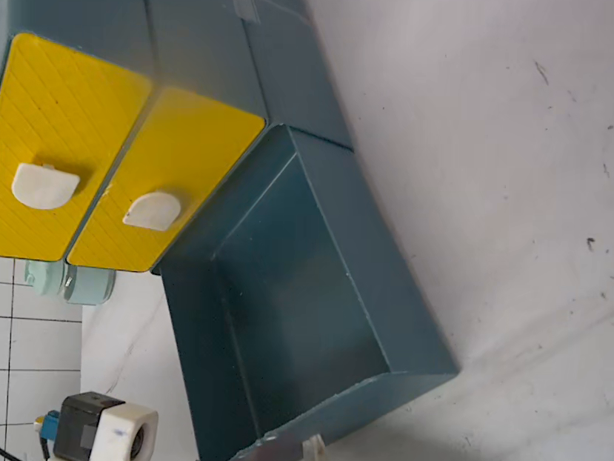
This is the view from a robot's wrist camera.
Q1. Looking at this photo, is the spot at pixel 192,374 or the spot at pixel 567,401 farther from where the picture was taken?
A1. The spot at pixel 192,374

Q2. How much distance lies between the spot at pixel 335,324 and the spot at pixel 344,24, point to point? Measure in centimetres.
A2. Approximately 21.1 centimeters

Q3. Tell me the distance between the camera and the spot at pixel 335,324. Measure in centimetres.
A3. Approximately 35.1 centimeters

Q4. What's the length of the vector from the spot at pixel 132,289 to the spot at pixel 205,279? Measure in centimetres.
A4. Approximately 23.2 centimeters

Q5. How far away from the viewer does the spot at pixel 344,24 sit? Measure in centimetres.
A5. Approximately 40.0 centimeters

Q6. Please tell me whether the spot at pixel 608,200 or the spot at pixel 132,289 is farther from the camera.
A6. The spot at pixel 132,289

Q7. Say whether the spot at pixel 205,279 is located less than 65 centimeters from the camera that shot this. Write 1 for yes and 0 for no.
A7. 1

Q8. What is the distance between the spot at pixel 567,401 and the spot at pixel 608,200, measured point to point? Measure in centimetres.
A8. Approximately 8.6 centimeters

